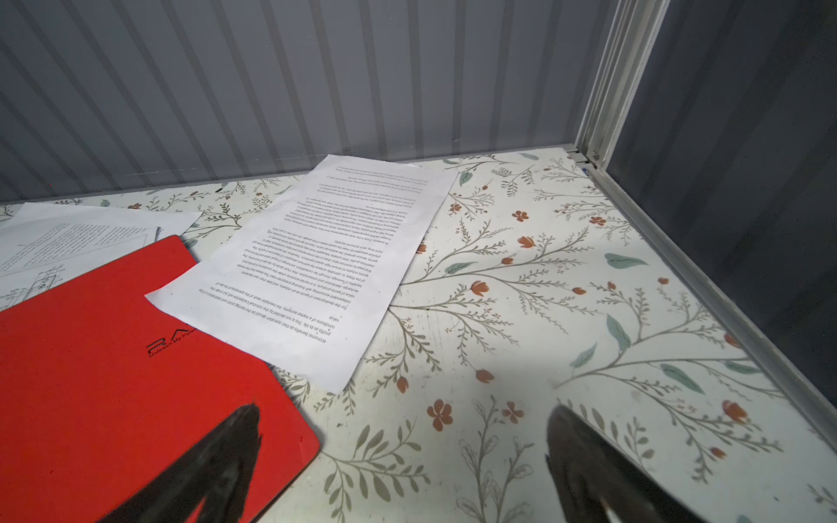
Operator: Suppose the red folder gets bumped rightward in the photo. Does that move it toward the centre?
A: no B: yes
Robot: B: yes
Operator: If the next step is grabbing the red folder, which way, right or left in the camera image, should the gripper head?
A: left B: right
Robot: A: left
